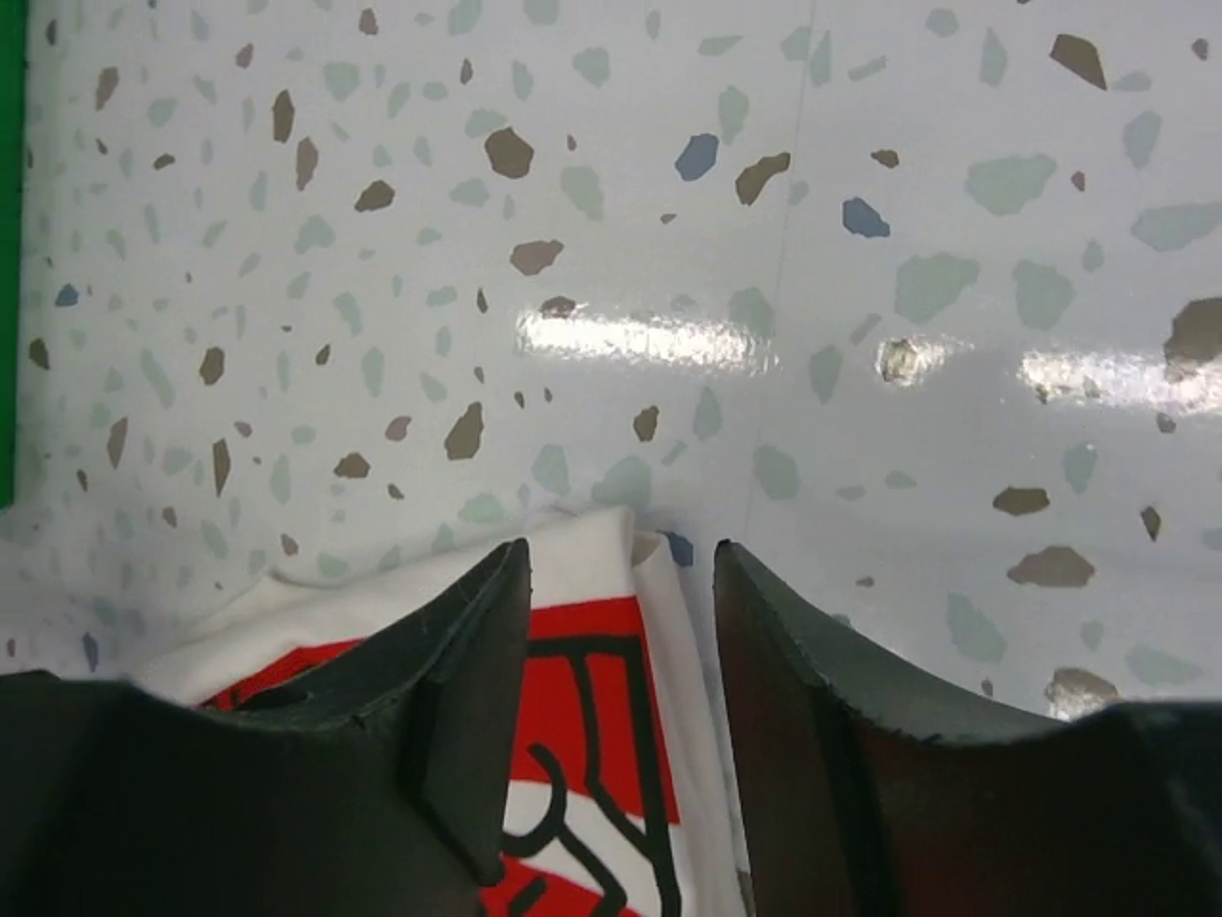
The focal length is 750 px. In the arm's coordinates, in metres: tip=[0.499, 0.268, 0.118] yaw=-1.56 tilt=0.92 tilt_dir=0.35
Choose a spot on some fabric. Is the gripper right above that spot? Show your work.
Fabric: at (617, 810)
Spot straight below the gripper: (752, 517)
Error right in the image ≈ -0.031 m
Error up in the image ≈ -0.087 m
Image right, in the arm's axes = (cos(yaw), sin(yaw)) = (cos(-1.56), sin(-1.56)) = (0.011, -1.000)
Image up, in the arm's axes = (-sin(yaw), cos(yaw)) = (1.000, 0.011)
Move = error right * image right + error up * image up = -0.031 * (0.011, -1.000) + (-0.087) * (1.000, 0.011) = (-0.087, 0.030) m
Goal = tip + move = (0.499, 0.268) + (-0.087, 0.030) = (0.412, 0.298) m
Length of the move = sqrt((-0.087)^2 + 0.030^2) = 0.092 m
Lined up (within 0.02 m)? 0.092 >= 0.02, so no
